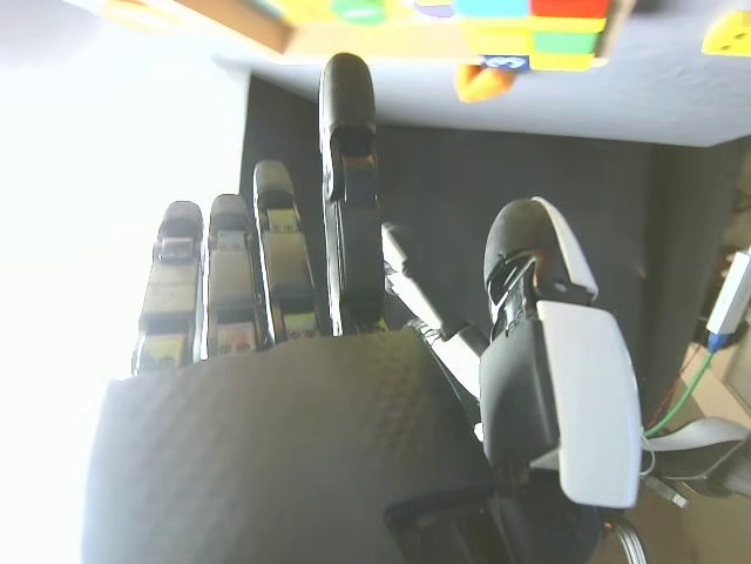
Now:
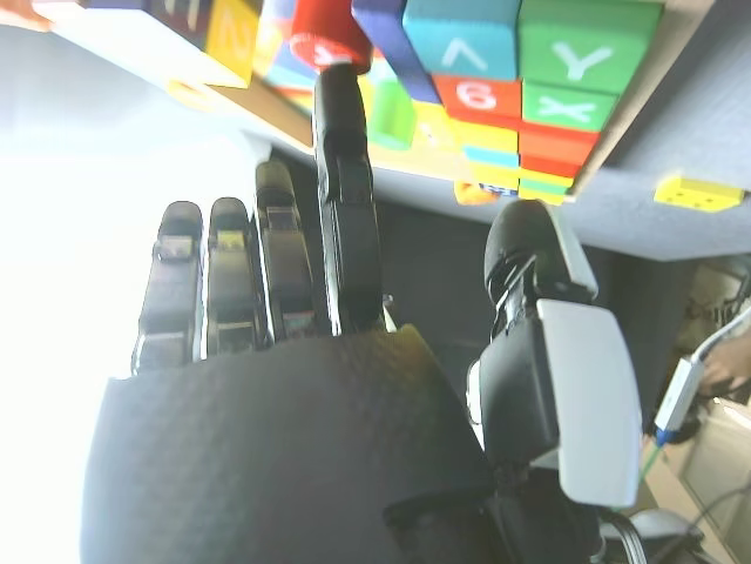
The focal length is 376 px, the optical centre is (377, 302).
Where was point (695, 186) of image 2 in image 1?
out of view
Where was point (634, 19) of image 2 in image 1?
out of view
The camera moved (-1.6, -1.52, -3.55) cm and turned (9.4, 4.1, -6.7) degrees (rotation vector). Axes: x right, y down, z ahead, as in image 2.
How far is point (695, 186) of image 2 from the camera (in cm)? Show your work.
Match in image 1: out of view, so can't triangulate
Depth by eye ≈ 26.2 cm
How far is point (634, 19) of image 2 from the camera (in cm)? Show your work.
Match in image 1: out of view, so can't triangulate
Depth by eye ≈ 8.0 cm
